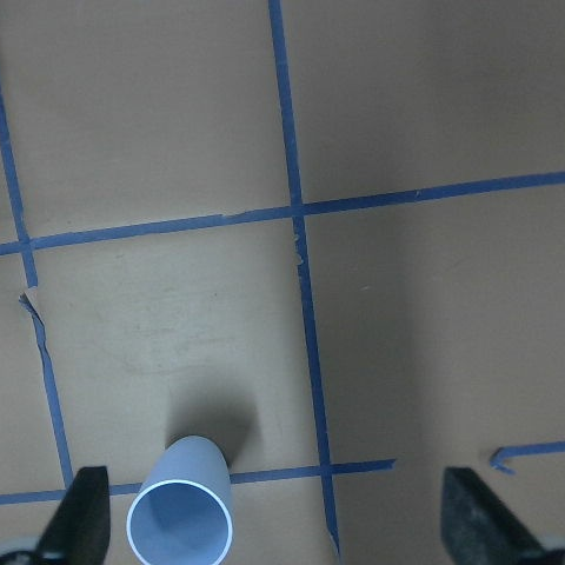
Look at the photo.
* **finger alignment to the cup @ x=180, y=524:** left by 6 centimetres, down by 18 centimetres
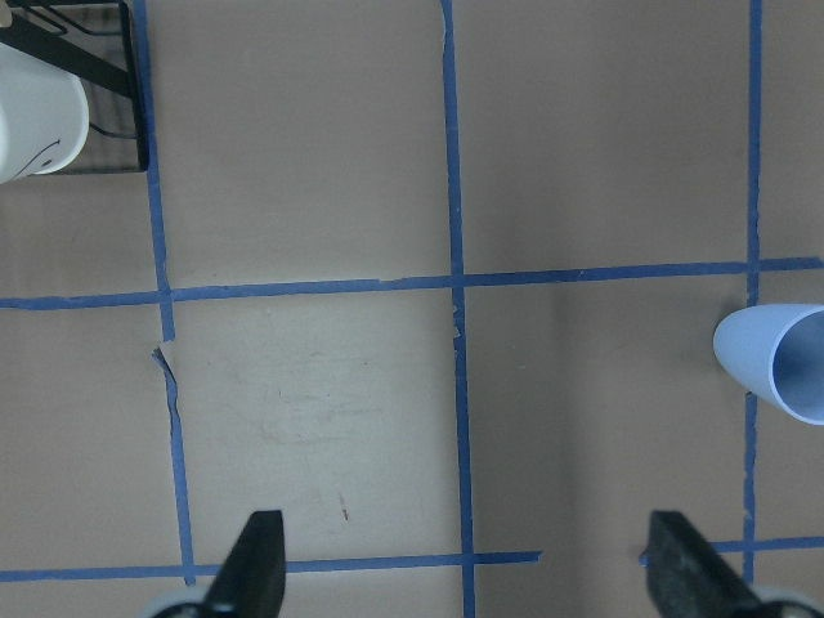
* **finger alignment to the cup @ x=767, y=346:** right by 22 centimetres, up by 1 centimetre
